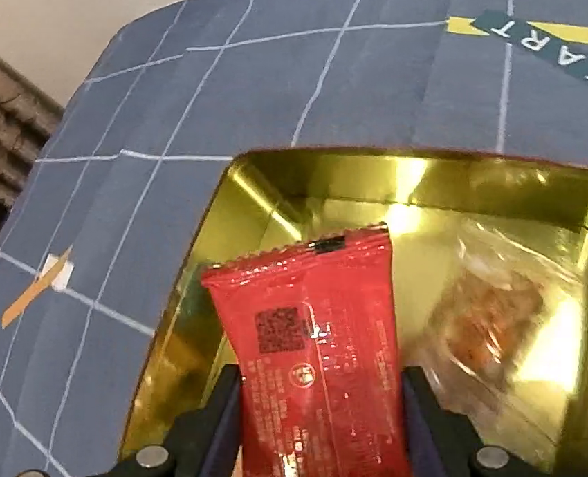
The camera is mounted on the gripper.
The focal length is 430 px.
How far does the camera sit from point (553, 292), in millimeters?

152 mm

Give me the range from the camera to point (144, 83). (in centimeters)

40.8 cm

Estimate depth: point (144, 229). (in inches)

11.7 in

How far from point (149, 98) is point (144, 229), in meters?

0.161 m

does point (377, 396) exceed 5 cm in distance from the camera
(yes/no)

yes

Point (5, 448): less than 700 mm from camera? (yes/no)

yes

